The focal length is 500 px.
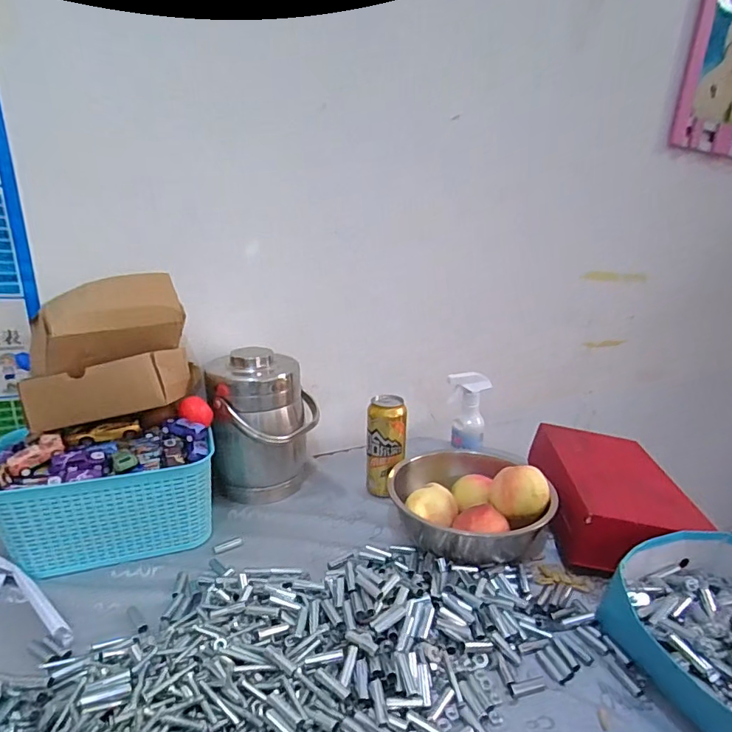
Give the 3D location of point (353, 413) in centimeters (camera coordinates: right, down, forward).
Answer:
(-2.4, 10.2, 102.6)

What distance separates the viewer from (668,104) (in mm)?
1138

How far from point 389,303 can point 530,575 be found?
0.593 m

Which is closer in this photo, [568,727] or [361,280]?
[568,727]

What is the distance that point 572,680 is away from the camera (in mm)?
493

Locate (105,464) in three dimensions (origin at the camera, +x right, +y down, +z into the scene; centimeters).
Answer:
(-33.9, 13.2, 66.2)

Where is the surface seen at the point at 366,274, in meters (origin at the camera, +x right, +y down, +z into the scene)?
(0.002, -0.171, 0.997)

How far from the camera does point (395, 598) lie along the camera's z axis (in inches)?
21.86

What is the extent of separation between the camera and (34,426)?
666mm

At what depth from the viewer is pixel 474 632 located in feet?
1.755

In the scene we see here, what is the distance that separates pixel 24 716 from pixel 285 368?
0.530 meters

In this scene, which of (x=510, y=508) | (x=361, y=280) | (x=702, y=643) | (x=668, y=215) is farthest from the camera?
(x=668, y=215)

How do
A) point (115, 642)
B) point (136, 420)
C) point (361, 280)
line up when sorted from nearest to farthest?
point (115, 642) < point (136, 420) < point (361, 280)

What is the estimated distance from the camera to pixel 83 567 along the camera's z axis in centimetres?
65.5

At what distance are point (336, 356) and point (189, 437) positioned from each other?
1.170 feet

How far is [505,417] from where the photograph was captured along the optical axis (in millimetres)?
1252

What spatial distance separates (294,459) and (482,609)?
0.409 metres

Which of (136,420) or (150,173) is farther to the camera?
(150,173)

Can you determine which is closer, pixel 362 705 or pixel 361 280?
pixel 362 705

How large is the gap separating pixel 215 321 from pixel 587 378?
0.940 meters

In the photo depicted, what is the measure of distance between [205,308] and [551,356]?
875 mm

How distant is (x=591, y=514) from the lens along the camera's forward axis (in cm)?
62.3

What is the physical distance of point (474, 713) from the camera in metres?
0.452
